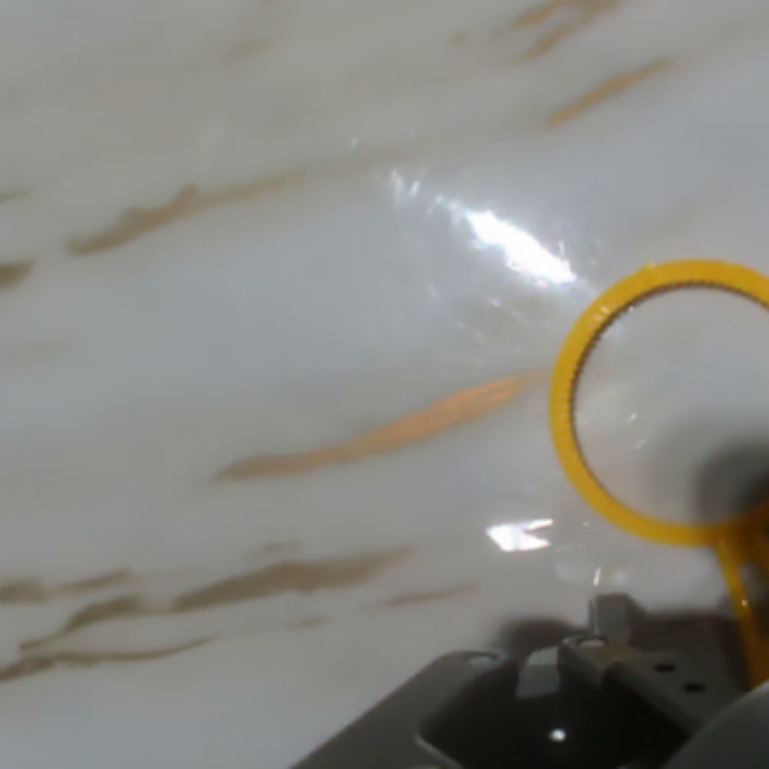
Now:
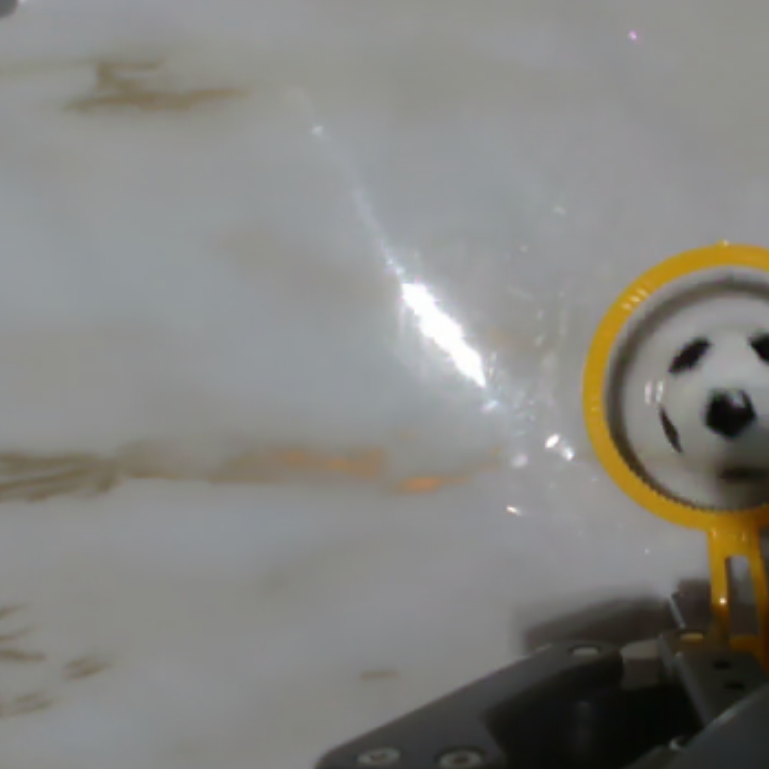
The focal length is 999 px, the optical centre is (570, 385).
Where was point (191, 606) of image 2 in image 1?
out of view
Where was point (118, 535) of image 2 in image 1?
out of view
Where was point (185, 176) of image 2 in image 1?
out of view
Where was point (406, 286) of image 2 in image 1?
out of view
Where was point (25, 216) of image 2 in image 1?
out of view
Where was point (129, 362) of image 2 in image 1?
out of view
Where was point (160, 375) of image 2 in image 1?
out of view
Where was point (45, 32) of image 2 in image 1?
out of view
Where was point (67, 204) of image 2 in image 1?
out of view
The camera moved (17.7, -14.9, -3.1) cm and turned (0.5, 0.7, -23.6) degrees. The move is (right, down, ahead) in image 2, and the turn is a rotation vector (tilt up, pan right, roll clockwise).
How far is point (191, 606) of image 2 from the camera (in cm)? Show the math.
Same point in image 1: out of view, so can't triangulate
Depth ≈ 24.3 cm
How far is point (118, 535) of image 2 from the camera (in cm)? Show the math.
Same point in image 1: out of view, so can't triangulate
Depth ≈ 24.3 cm
